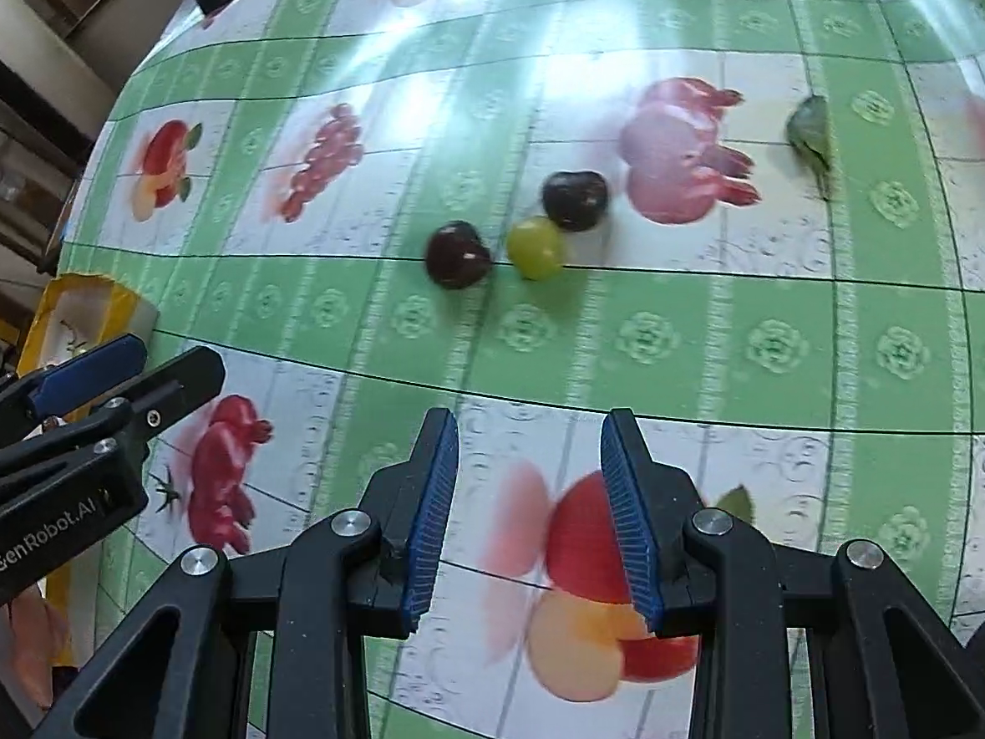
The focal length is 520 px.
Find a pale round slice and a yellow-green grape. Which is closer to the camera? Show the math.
Pale round slice: at (574, 653), depth ≈ 14.8 cm
Yellow-green grape: at (537, 253), depth ≈ 20.1 cm
Compare the depths: 14.8 < 20.1
Answer: pale round slice
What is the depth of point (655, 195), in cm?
21.5
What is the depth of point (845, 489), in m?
0.142
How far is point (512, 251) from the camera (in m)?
0.207
